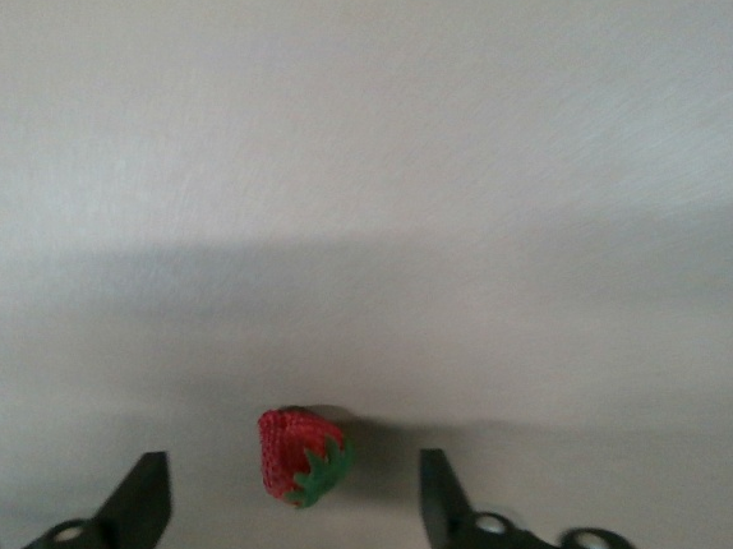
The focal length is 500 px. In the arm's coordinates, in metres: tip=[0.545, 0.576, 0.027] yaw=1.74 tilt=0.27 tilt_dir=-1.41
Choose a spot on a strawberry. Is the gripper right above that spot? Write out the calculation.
Strawberry: at (305, 451)
Going straight down, the gripper lands at: (303, 452)
Error right in the picture: about 0.001 m
Error up in the picture: about 0.001 m
Picture right, in the arm's axes = (cos(yaw), sin(yaw)) = (cos(1.74), sin(1.74)) = (-0.168, 0.986)
Picture up, in the arm's axes = (-sin(yaw), cos(yaw)) = (-0.986, -0.168)
Move = error right * picture right + error up * picture up = 0.001 * (-0.168, 0.986) + 0.001 * (-0.986, -0.168) = (-0.001, 0.001) m
Target = tip + move = (0.545, 0.576) + (-0.001, 0.001) = (0.544, 0.577) m
Length of the move = sqrt((-0.001)^2 + 0.001^2) = 0.001 m
Lined up (within 0.02 m)? 0.001 < 0.02, so yes
